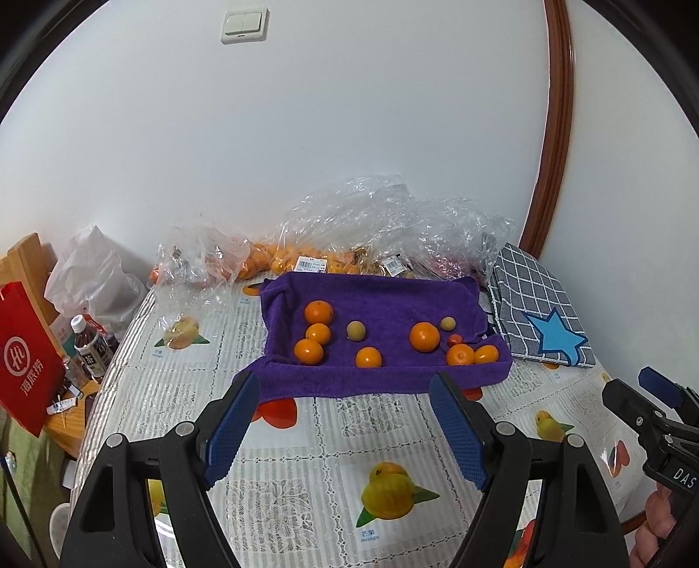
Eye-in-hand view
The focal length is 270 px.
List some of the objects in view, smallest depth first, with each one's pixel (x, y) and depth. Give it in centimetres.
- orange fruit: [367, 357], 31.8 cm
- orange fruit: [309, 351], 32.2 cm
- orange fruit: [460, 354], 33.1 cm
- orange fruit: [488, 353], 34.0 cm
- orange fruit: [320, 333], 35.1 cm
- orange fruit: [424, 337], 35.6 cm
- small round beige fruit: [356, 331], 36.9 cm
- orange fruit: [319, 311], 38.1 cm
- clear plastic bag: [197, 266], 39.9 cm
- small round beige fruit: [448, 323], 40.4 cm
- purple towel: [380, 312], 43.7 cm
- checkered cloth bag: [534, 314], 44.3 cm
- orange fruit: [333, 267], 49.0 cm
- orange fruit: [277, 265], 49.8 cm
- clear plastic bag: [357, 225], 53.2 cm

